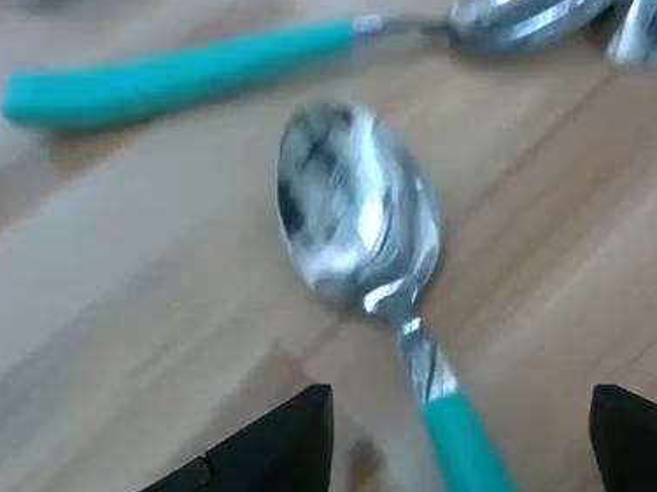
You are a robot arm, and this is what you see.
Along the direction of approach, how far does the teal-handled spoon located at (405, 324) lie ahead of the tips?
about 32 millimeters

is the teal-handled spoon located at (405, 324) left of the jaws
yes

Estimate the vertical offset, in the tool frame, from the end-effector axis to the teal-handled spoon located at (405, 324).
up 5 millimeters

